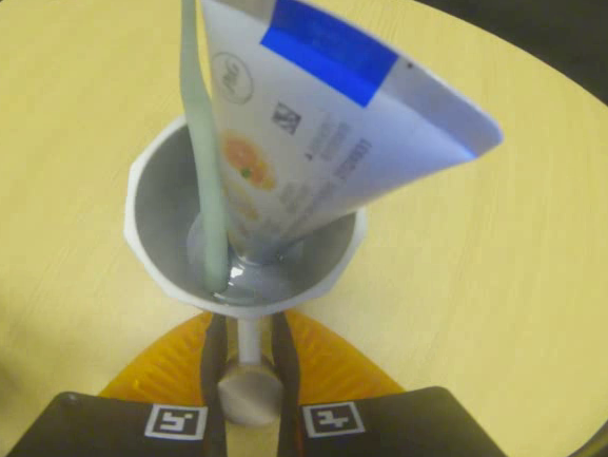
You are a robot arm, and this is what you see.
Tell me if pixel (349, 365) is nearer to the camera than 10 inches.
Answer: yes
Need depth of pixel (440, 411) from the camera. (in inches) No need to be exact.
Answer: Maybe 3 inches.
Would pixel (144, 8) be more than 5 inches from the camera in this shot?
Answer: yes
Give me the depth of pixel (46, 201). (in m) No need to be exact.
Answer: It's 0.19 metres away.
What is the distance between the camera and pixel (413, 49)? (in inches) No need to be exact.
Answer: It's roughly 11 inches from the lens.
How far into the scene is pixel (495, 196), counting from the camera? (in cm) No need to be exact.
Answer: That's 24 centimetres.
